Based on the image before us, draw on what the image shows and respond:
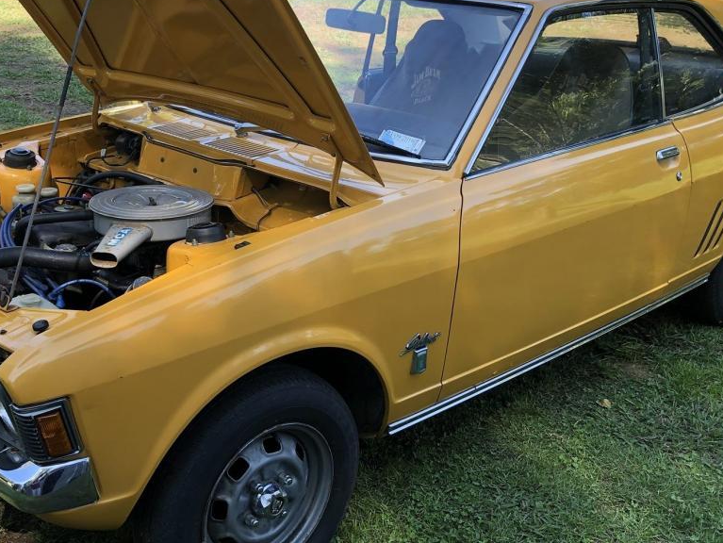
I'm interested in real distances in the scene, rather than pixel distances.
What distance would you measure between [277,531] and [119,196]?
1.22 metres

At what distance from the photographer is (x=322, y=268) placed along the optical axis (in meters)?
2.34

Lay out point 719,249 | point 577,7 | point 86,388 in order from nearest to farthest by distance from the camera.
point 86,388, point 577,7, point 719,249

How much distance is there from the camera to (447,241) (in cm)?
260

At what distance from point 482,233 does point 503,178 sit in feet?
0.77

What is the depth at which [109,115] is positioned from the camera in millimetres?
3621

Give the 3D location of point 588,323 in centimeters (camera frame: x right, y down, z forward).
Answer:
(87, 20, 327)

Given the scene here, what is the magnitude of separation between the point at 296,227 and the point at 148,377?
2.09ft

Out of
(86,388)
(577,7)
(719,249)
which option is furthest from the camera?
(719,249)

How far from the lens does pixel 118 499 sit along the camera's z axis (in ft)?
6.79

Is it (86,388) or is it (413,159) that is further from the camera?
(413,159)

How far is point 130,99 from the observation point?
3.41 m

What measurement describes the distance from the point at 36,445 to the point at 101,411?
0.16 meters

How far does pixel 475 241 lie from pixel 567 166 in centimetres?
56

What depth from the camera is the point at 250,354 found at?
221cm

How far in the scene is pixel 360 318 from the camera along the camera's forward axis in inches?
96.0

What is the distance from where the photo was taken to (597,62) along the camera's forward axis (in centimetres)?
331

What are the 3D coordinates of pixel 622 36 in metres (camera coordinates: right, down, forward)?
(1.07, -0.96, 3.41)

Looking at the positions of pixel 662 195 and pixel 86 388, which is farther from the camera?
pixel 662 195

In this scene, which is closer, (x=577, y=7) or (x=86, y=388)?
(x=86, y=388)

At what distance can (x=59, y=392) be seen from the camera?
1900 mm

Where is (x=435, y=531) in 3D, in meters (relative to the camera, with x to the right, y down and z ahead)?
(0.24, 0.86, 2.84)

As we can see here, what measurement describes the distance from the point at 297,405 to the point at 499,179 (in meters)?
1.03
